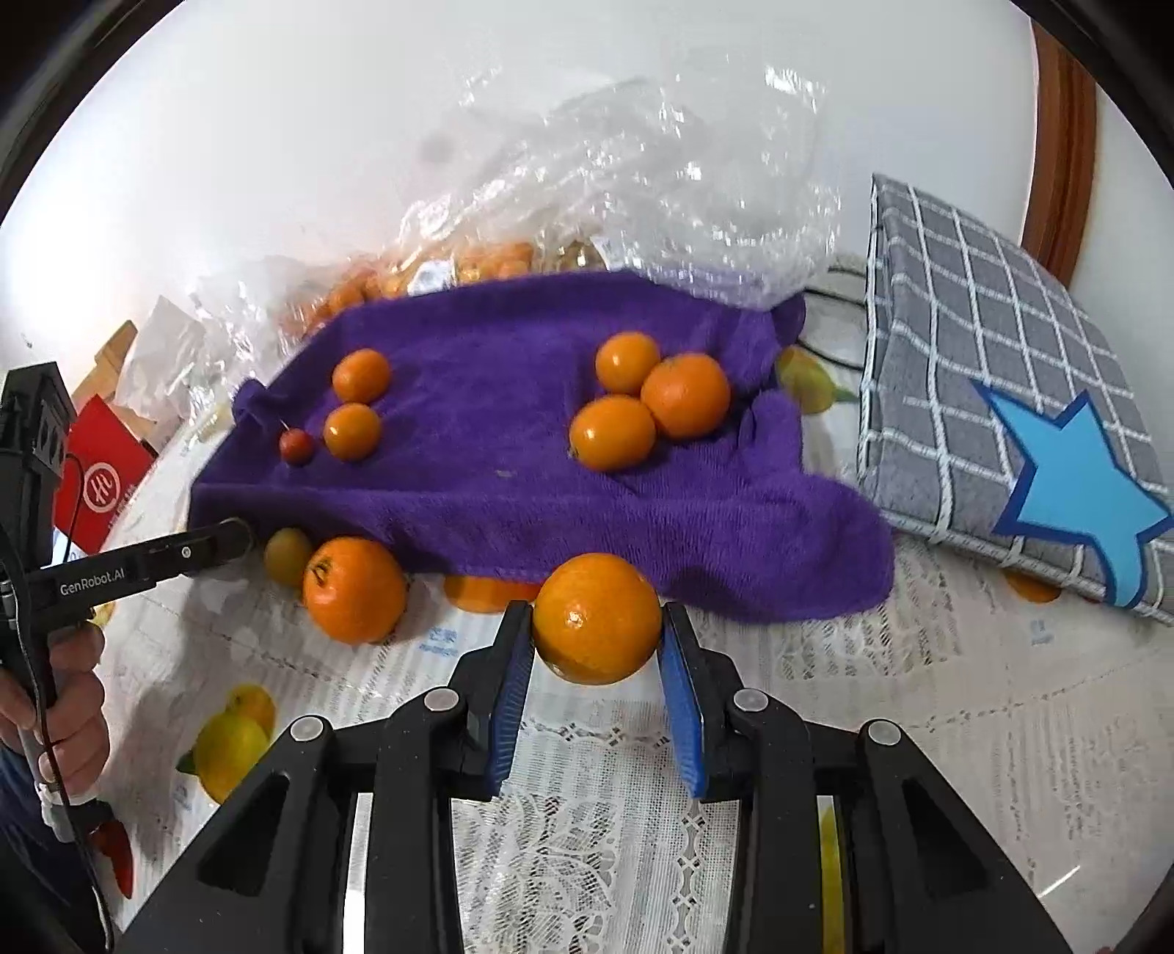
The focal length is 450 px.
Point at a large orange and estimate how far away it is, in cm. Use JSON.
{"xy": [596, 614], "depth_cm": 10.6}
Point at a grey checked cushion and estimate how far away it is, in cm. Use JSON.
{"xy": [960, 306], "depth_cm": 20.1}
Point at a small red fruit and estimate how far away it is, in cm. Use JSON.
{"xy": [295, 445], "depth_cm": 23.4}
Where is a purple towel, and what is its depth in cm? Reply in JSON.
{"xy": [467, 501], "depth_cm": 15.6}
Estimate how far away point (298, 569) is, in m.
0.178
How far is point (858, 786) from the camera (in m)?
0.058
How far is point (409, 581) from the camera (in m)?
0.182
